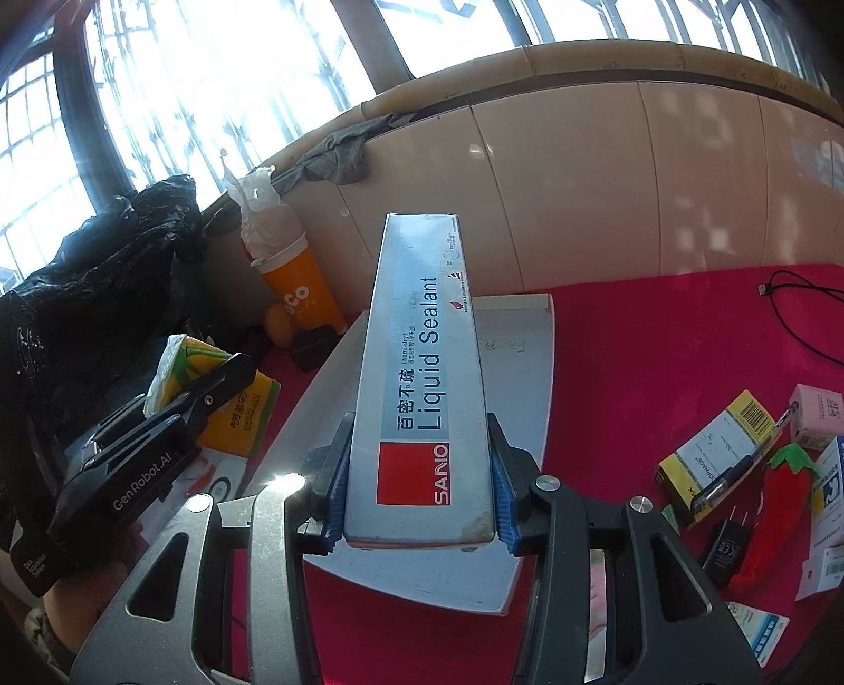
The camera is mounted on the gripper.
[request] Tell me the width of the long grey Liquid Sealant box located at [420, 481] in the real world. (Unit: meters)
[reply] Best guess: 0.041 meters.
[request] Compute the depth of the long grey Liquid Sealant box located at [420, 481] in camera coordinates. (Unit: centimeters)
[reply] The camera is 8.7 centimeters from the long grey Liquid Sealant box located at [420, 481].
